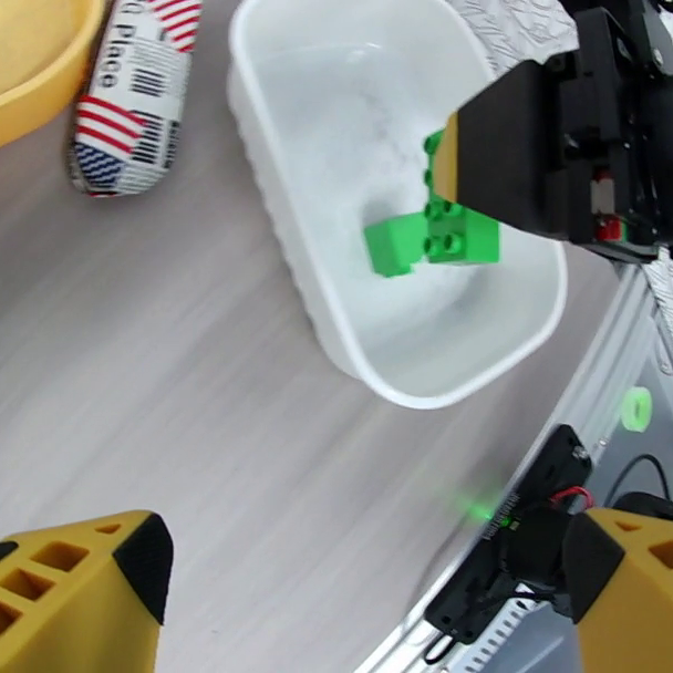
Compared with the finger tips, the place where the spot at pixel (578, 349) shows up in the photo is higher.
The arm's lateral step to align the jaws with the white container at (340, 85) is 1 cm left.
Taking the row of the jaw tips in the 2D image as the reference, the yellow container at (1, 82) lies above it.
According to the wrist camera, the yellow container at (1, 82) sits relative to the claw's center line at 13 cm up.
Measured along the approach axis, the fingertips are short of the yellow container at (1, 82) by 17 cm.
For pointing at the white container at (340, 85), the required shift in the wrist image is up.
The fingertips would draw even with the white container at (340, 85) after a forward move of 27 cm.
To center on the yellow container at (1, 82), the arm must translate left.
